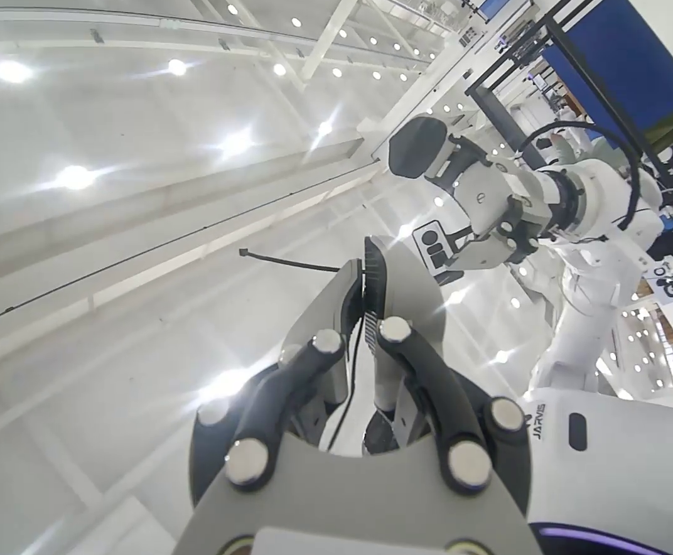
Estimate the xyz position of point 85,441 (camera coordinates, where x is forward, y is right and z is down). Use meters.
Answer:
(3.205, -2.691, 1.769)

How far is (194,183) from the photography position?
395.8 cm

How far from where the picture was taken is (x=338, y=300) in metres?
0.106

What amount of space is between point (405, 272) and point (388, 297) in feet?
0.035

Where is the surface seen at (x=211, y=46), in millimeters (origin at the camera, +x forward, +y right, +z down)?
(3779, -1692, -3138)

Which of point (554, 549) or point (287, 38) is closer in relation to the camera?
point (554, 549)

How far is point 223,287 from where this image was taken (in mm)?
4188

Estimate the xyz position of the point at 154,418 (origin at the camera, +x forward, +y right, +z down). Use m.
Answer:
(3.554, -2.098, 1.635)

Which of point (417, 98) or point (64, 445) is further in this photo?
point (417, 98)

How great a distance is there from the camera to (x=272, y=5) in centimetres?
436.8

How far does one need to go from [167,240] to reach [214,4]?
3437mm

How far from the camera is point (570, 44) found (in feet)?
2.867

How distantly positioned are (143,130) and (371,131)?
3602mm

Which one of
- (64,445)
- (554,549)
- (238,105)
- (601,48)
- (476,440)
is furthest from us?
(238,105)

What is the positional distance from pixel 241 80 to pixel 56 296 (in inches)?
143.72

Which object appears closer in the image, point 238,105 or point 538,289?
point 238,105

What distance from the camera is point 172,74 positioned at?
3624mm

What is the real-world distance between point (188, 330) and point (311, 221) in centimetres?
242.1

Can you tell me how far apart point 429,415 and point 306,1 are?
664.2 centimetres

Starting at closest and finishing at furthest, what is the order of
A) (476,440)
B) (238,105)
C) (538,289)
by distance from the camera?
(476,440) < (238,105) < (538,289)

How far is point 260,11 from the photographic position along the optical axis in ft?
13.847

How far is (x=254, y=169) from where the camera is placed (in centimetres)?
443.5

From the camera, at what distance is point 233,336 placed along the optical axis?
161.65 inches
